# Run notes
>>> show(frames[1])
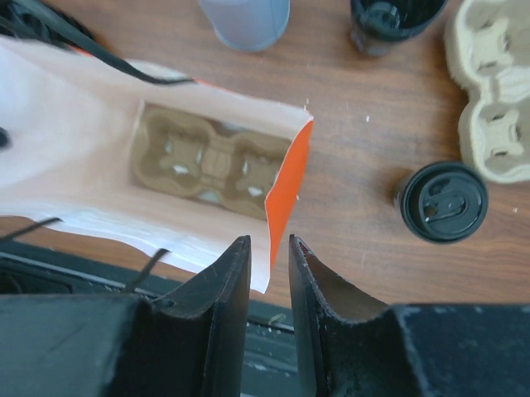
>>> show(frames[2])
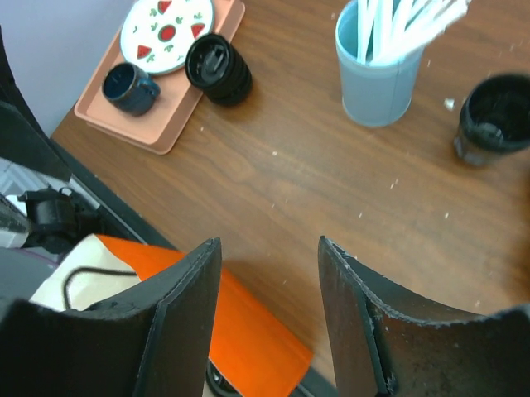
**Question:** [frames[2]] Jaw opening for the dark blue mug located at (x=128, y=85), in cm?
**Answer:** 9.5

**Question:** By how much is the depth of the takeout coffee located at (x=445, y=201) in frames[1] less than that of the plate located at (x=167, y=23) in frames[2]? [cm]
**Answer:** 30.8

